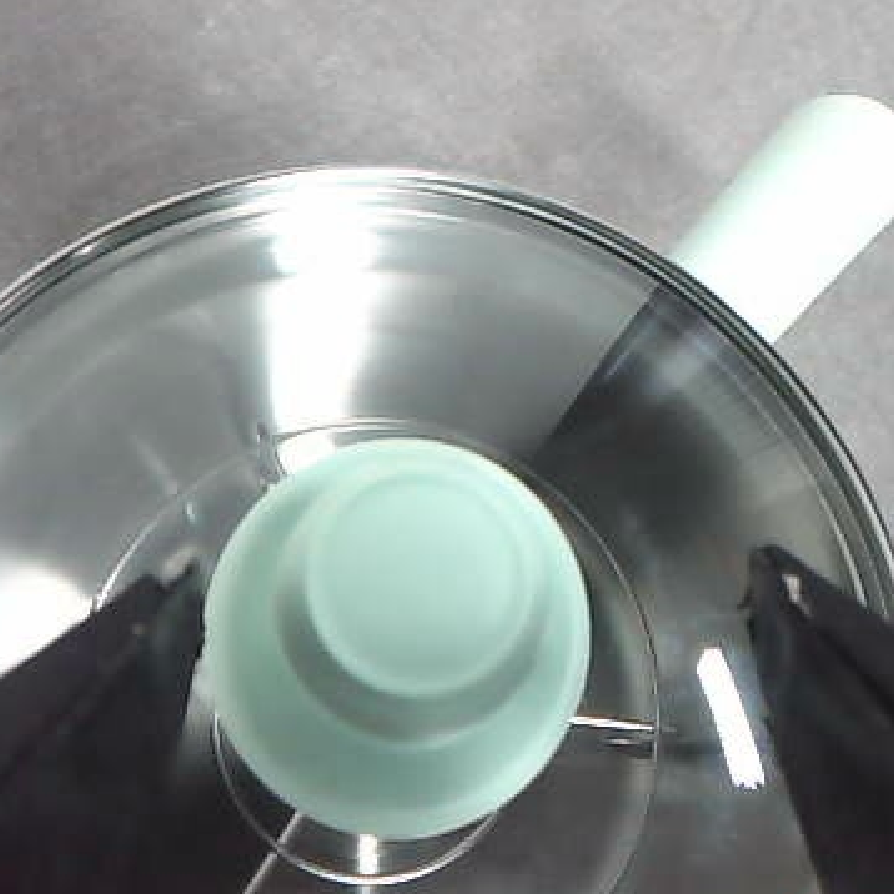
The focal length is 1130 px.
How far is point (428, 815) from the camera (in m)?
0.132
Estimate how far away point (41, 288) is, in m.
0.174
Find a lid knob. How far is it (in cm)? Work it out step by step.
Location: (400, 633)
Edges: (398, 440), (398, 842)
Span in pixels = 842 - 440 = 402 px
True span ≈ 4.6 cm
Distance = focal length * true span / span in pixels = 1130 * 4.6 / 402 = 12.9 cm
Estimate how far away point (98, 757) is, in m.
0.096
